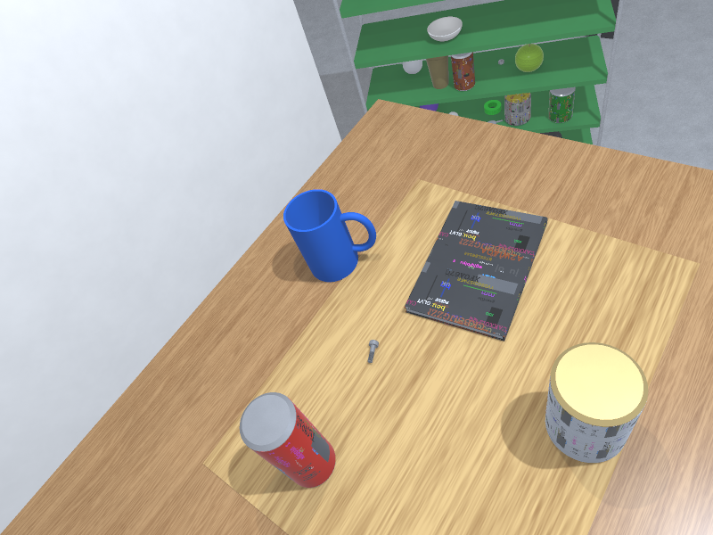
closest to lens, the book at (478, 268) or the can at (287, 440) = The can.
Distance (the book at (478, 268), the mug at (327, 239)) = 18.9 cm.
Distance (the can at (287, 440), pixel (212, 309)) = 32.4 cm.
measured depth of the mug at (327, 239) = 62.7 cm.
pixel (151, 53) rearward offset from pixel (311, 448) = 21.0 cm.
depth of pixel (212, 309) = 71.7 cm.
